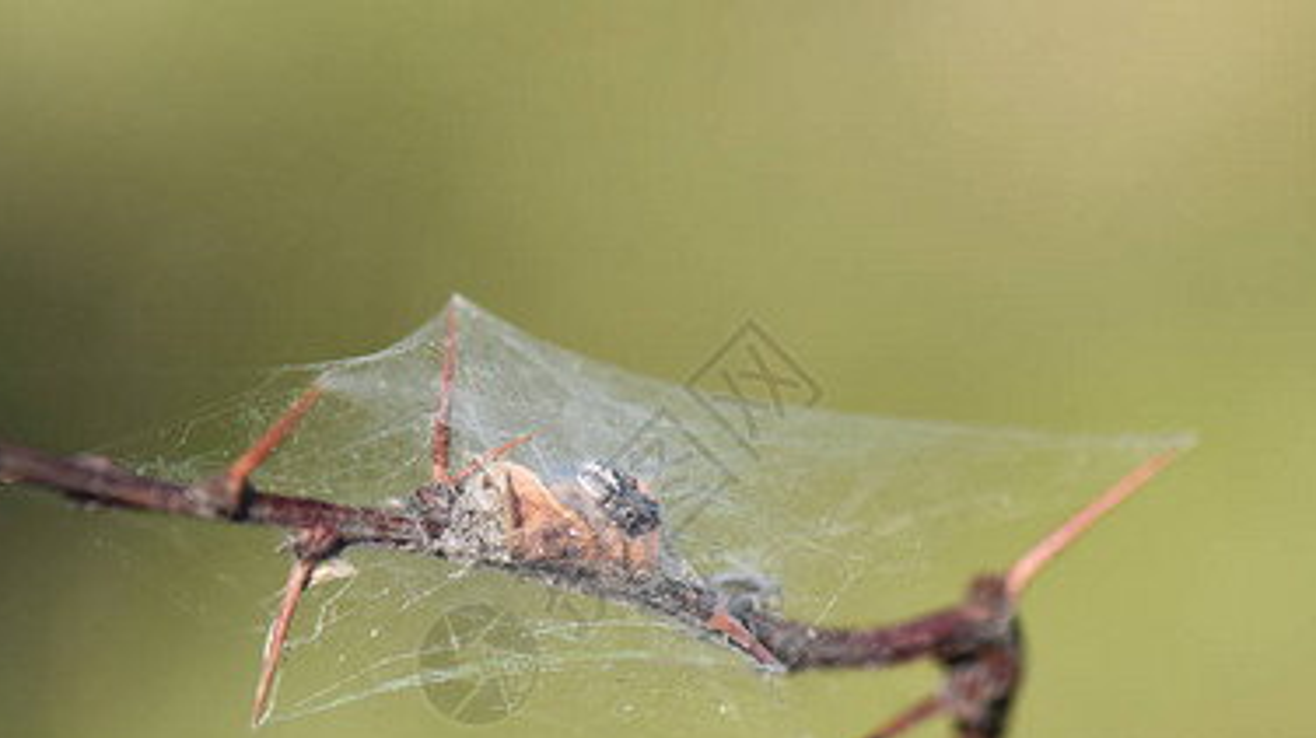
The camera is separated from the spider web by 13 centimetres.
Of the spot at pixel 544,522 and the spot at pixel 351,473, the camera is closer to the spot at pixel 544,522.
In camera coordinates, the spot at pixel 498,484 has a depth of 9 centimetres.
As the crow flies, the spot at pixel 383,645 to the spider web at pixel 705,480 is 2 centimetres.
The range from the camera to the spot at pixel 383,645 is 12 centimetres.
